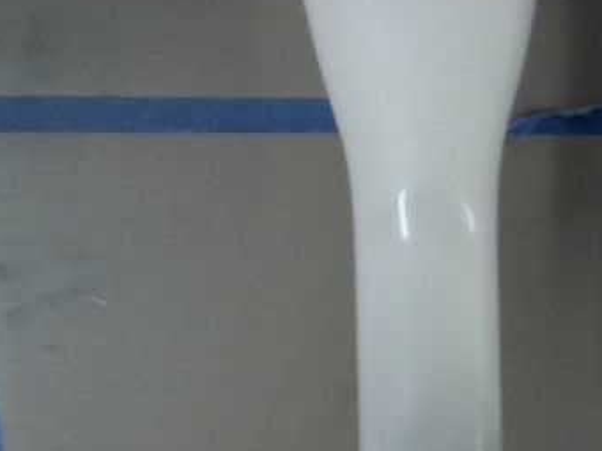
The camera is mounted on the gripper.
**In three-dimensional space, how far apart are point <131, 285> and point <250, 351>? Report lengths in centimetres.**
Best guess: 4.1 centimetres.

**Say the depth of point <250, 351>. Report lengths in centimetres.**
Approximately 25.9 centimetres.

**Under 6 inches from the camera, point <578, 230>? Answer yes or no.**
No

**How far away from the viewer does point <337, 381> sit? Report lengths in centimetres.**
Maybe 26.2 centimetres.

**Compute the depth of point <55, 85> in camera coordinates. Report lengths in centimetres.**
Close to 23.6 centimetres.

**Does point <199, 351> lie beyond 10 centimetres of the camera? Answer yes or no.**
Yes

